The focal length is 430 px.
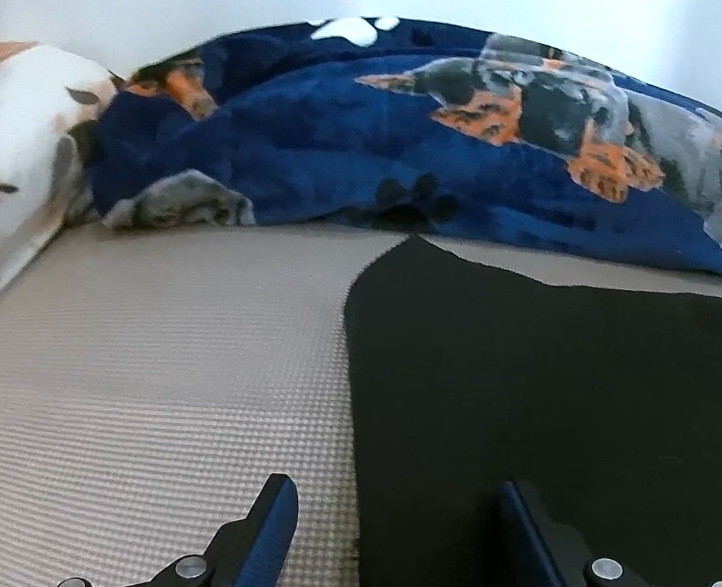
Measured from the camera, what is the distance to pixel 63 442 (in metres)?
0.152

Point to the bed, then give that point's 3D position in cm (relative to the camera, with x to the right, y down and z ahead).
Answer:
(130,374), at (-11.5, 3.5, 18.9)

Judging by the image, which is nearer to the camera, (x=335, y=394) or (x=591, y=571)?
(x=591, y=571)

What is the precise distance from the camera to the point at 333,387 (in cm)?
18.6

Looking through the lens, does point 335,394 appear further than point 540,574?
Yes

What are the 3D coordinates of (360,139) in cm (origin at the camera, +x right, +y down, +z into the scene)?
(-0.2, -10.8, 28.7)

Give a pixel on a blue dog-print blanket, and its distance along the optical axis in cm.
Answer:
[395, 130], 28.5 cm

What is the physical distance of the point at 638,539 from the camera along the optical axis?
0.344ft

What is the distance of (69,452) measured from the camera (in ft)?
0.486

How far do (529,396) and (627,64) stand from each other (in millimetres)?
431

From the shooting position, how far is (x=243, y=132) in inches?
11.51

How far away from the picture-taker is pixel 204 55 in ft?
1.120

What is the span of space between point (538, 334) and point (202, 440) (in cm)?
16.0

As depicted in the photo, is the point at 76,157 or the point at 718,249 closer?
the point at 718,249

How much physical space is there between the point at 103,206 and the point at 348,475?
29.6 cm

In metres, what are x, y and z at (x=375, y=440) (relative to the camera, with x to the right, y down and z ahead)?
(0.005, 0.053, 0.149)

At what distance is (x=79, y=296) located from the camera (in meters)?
0.247

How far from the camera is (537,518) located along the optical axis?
86mm

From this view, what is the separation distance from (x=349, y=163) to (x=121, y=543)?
0.259 metres
